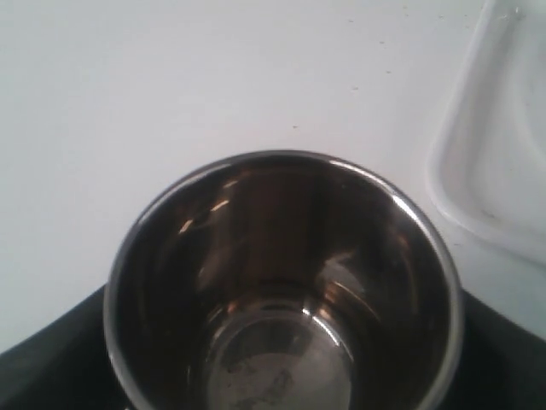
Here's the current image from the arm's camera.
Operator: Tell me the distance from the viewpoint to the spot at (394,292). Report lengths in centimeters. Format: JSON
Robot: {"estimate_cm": 10.0}
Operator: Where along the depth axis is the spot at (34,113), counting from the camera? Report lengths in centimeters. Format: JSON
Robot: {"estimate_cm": 23.3}
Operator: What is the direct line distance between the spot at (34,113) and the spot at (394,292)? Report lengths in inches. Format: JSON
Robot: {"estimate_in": 8.6}
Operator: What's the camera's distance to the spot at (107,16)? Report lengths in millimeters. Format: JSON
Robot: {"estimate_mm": 287}
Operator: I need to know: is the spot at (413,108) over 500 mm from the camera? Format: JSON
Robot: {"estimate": false}
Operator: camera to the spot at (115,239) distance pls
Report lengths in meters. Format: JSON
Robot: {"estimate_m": 0.181}
